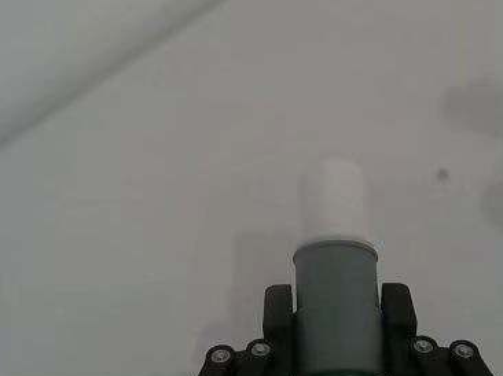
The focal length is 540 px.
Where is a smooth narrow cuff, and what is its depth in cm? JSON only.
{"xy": [334, 288], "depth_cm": 15.1}
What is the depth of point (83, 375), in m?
0.178
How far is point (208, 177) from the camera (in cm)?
21.1
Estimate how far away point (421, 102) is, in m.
0.225
